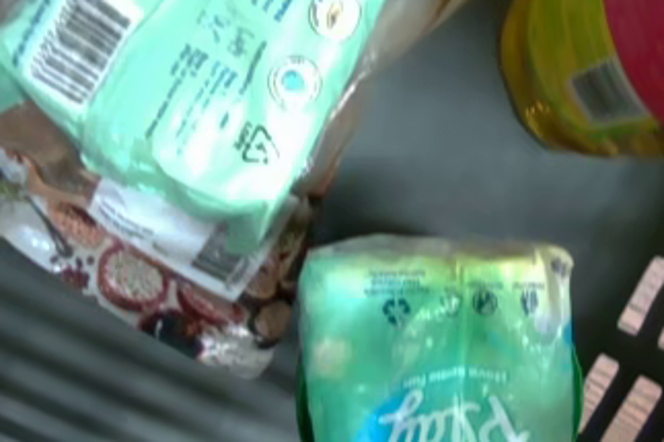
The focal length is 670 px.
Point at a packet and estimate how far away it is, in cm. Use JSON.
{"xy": [434, 315], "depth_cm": 11.8}
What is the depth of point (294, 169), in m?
0.166
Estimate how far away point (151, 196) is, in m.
0.176
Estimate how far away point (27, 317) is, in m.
0.219
